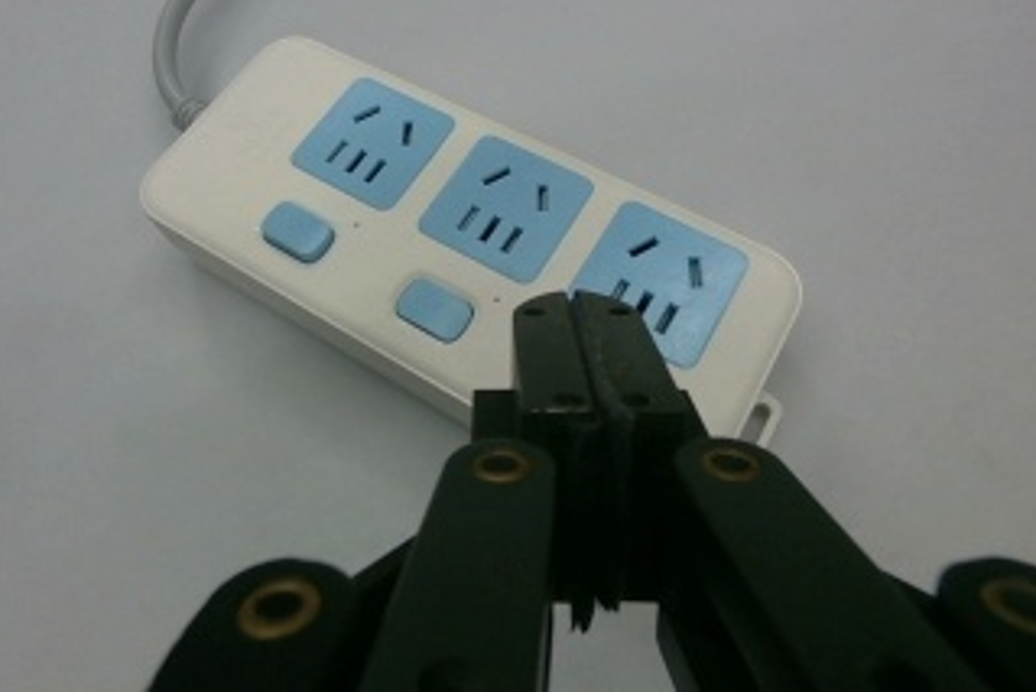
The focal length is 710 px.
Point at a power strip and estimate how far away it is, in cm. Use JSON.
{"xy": [371, 206], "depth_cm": 18.1}
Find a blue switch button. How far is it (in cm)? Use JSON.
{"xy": [433, 310], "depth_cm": 16.8}
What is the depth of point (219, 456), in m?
0.19
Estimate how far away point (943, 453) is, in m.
0.18
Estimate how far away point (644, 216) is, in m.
0.17
